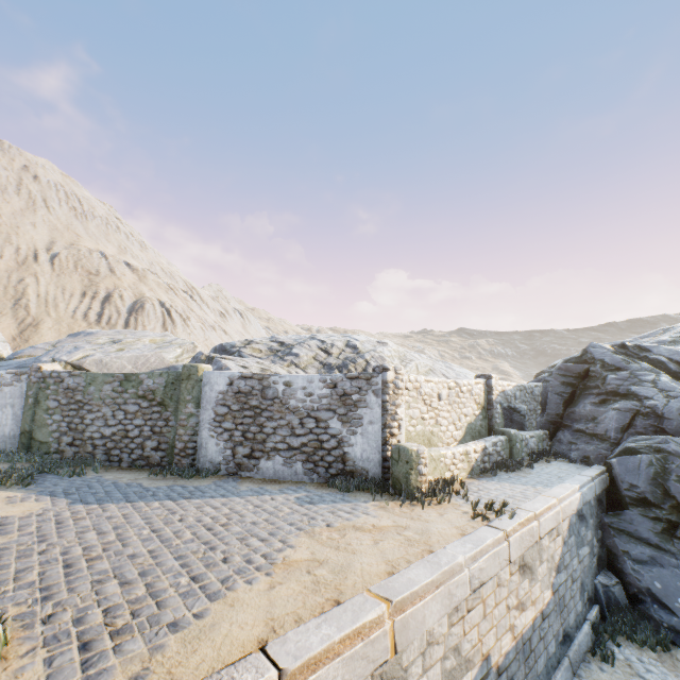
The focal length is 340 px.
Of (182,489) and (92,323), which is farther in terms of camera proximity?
(92,323)

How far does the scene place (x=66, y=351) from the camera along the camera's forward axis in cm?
1491

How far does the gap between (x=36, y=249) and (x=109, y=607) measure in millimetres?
57890

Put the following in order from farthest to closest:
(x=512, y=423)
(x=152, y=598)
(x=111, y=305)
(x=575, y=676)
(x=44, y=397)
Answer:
(x=111, y=305) > (x=512, y=423) > (x=44, y=397) > (x=575, y=676) > (x=152, y=598)

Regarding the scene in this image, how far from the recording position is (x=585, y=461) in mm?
12180

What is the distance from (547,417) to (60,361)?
20.6 meters

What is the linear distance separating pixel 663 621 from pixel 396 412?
8065mm

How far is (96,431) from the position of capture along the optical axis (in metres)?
11.1

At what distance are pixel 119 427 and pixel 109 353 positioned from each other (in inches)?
208

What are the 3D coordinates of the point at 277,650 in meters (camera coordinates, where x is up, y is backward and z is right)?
(-2.88, -3.15, -0.58)

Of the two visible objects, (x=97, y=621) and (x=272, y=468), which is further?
(x=272, y=468)

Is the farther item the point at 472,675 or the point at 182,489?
the point at 182,489

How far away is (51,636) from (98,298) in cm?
4667

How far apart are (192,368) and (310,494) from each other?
17.3 feet

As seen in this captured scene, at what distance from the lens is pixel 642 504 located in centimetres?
972

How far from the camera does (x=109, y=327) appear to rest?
3759 cm

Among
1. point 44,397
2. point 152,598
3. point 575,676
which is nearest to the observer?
point 152,598

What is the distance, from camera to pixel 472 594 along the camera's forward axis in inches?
199

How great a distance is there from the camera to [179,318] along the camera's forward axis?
148 ft

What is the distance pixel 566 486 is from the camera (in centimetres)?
889

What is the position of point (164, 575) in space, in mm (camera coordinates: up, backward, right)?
(-3182, -4598, -2378)

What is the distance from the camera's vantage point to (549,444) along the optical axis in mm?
14805

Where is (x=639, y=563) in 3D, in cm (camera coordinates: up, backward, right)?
(-594, -903, 794)
